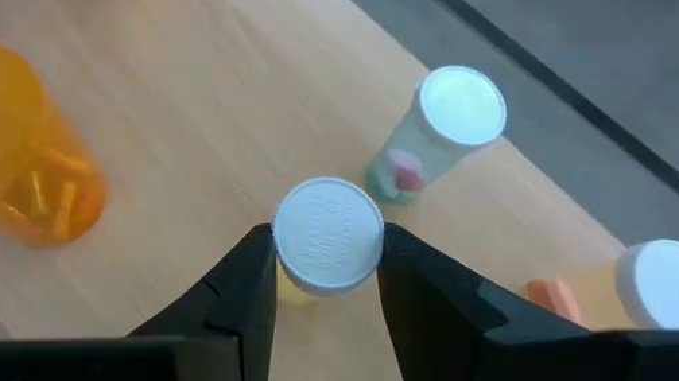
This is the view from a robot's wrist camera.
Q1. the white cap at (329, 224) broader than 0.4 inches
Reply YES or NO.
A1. YES

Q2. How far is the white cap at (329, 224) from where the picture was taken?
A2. 9.9 centimeters

